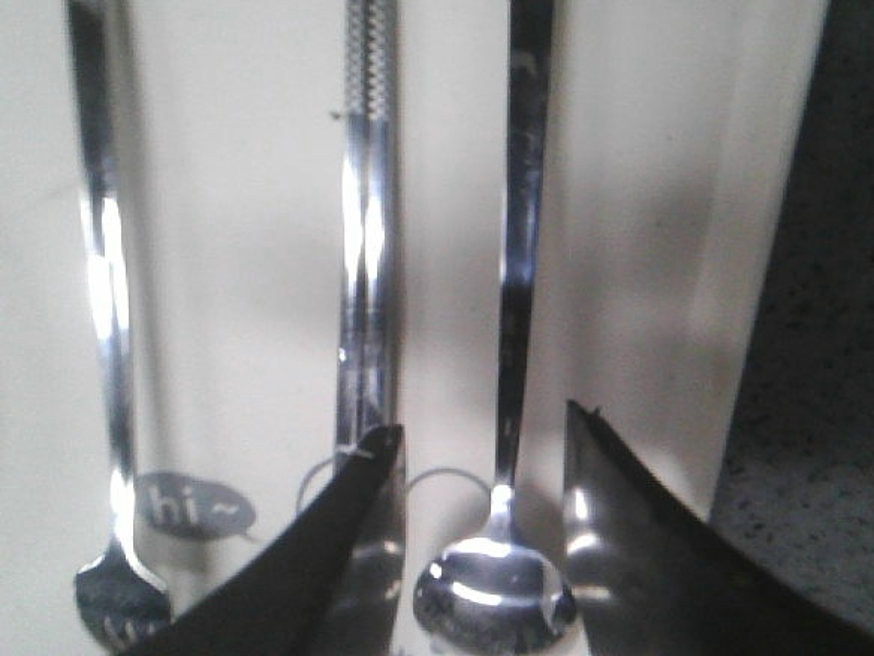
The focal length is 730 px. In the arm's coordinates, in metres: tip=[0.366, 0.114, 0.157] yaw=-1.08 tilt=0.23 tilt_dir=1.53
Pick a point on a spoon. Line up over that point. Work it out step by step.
Spoon: pixel (490, 595)
Where the gripper would land: (525, 391)
Gap right in the picture ≈ -0.007 m
Gap up in the picture ≈ -0.045 m
Picture right, in the arm's axes = (cos(yaw), sin(yaw)) = (cos(-1.08), sin(-1.08)) = (0.471, -0.882)
Picture up, in the arm's axes = (-sin(yaw), cos(yaw)) = (0.882, 0.471)
Move = gap right × picture right + gap up × picture up = -0.007 × (0.471, -0.882) + (-0.045) × (0.882, 0.471) = (-0.043, -0.015) m
Target = tip + move = (0.366, 0.114) + (-0.043, -0.015) = (0.323, 0.099) m
Length of the move = √((-0.043)² + (-0.015)²) = 0.046 m
Already lined up (within 0.02 m)? 0.046 ≥ 0.02, so no
